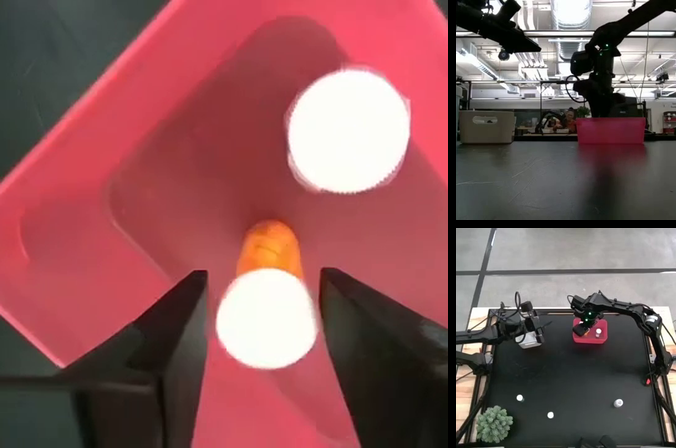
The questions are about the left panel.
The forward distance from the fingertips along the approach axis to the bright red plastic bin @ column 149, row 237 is 0.06 metres.
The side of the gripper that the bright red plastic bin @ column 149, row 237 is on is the left.
